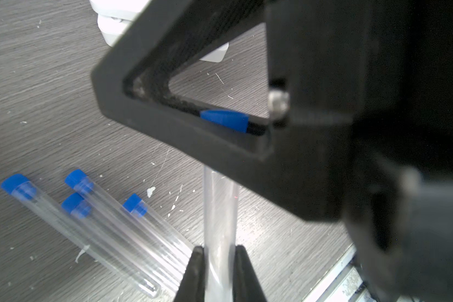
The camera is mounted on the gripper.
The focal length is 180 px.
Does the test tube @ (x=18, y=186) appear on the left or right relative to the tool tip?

Left.

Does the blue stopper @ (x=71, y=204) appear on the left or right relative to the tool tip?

Left.

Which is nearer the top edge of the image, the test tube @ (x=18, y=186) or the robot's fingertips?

The test tube @ (x=18, y=186).

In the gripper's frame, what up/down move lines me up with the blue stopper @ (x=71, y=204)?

Down 2.4 cm.

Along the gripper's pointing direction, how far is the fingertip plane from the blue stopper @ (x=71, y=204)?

6.7 cm.

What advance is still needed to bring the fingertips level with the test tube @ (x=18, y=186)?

6.5 cm.

